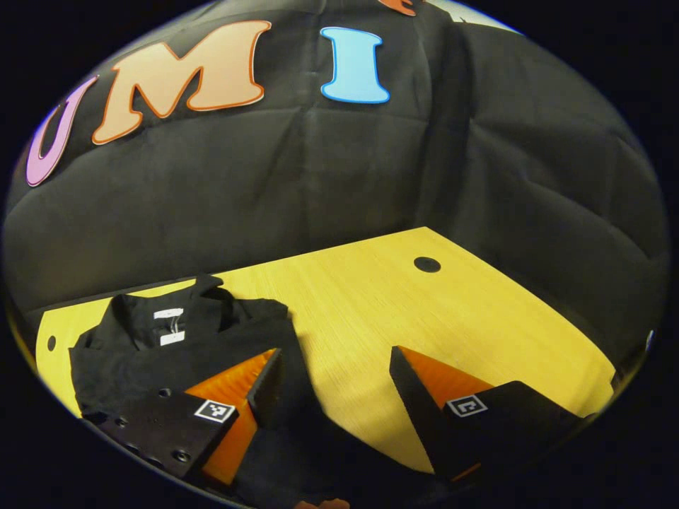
**Question:** Which one is more distant from the lens: the surface at [178, 302] or the surface at [491, 277]?
A. the surface at [491, 277]
B. the surface at [178, 302]
**Answer:** A.

**Question:** Work out how far the surface at [370, 343] is from the camera's viewpoint.
A. 10.2 in
B. 2.2 in
C. 3.7 in
D. 6.1 in
**Answer:** A.

**Question:** Which is at a greater distance from the camera, the surface at [353, 273] or the surface at [395, 203]?
A. the surface at [395, 203]
B. the surface at [353, 273]
**Answer:** A.

**Question:** Could you estimate how far the surface at [249, 233] is from the camera?
A. 10.2 in
B. 6.5 in
C. 15.8 in
**Answer:** C.

**Question:** Camera distance of the surface at [389, 418]?
A. 14.3 in
B. 31.0 in
C. 6.6 in
D. 67.2 in
**Answer:** C.

